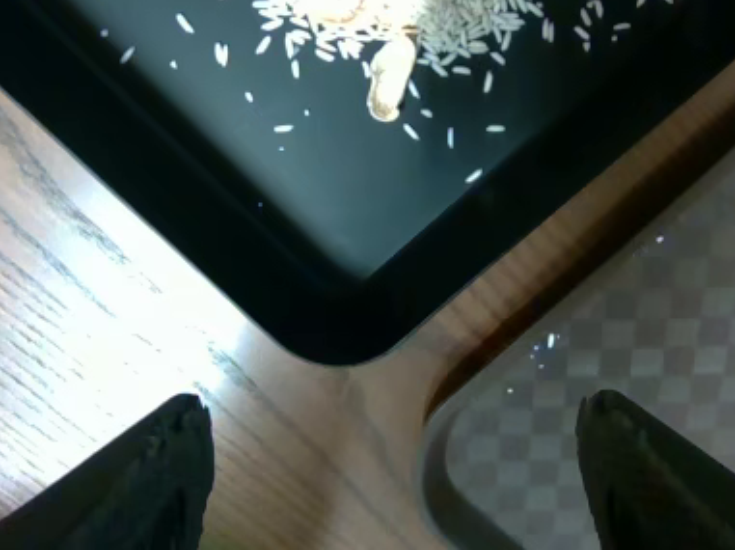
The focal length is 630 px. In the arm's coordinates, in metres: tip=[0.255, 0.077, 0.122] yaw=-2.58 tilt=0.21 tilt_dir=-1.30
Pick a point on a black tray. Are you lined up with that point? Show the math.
Black tray: at (340, 232)
Where the gripper would land: (366, 206)
Gap right in the picture: about -0.009 m
Gap up in the picture: about -0.010 m
Picture right, in the arm's axes = (cos(yaw), sin(yaw)) = (cos(-2.58), sin(-2.58)) = (-0.846, -0.533)
Picture up, in the arm's axes = (-sin(yaw), cos(yaw)) = (0.533, -0.846)
Move = gap right * picture right + gap up * picture up = -0.009 * (-0.846, -0.533) + (-0.010) * (0.533, -0.846) = (0.002, 0.013) m
New position = tip + move = (0.255, 0.077) + (0.002, 0.013) = (0.257, 0.090) m
Length of the move = sqrt(0.002^2 + 0.013^2) = 0.013 m
Lined up (within 0.02 m)? 0.013 < 0.02, so yes
